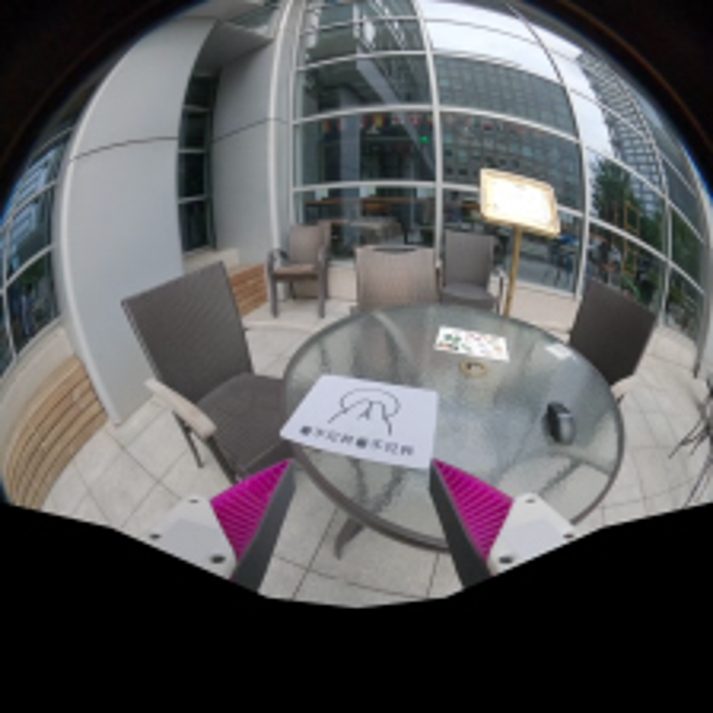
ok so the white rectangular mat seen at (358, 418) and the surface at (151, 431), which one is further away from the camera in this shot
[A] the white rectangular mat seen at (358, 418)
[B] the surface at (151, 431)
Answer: [B] the surface at (151, 431)
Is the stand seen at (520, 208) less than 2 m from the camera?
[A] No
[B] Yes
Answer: [B] Yes
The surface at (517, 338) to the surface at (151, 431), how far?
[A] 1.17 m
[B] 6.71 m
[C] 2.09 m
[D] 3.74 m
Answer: [C] 2.09 m
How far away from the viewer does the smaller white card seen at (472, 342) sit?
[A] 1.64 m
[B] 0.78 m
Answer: [B] 0.78 m
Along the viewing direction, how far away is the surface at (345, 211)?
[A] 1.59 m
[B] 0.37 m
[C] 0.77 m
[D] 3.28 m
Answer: [D] 3.28 m
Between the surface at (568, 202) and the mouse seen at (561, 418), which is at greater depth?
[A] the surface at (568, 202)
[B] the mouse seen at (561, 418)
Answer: [A] the surface at (568, 202)
